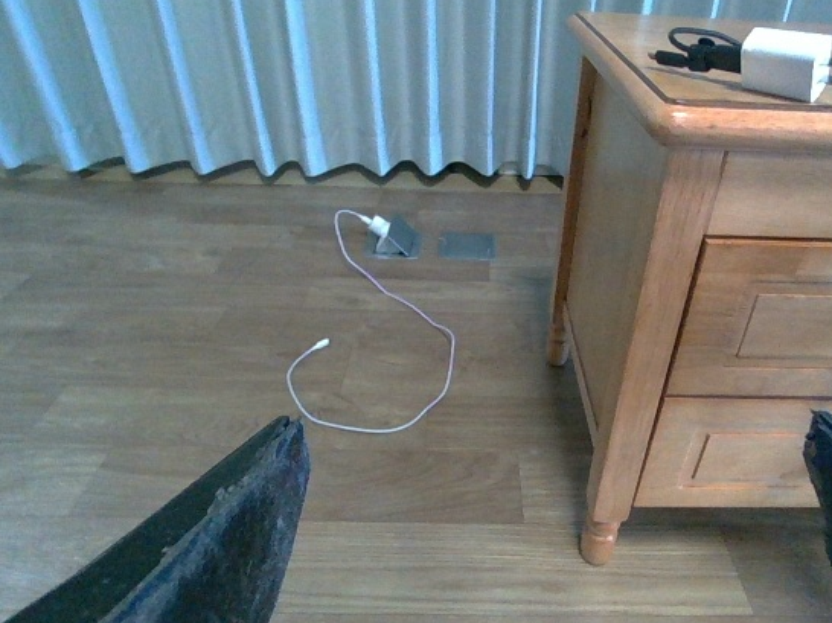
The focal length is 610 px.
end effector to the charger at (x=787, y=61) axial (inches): 12.5
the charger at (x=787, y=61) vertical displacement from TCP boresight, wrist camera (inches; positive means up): +0.9
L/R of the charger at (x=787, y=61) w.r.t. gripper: right
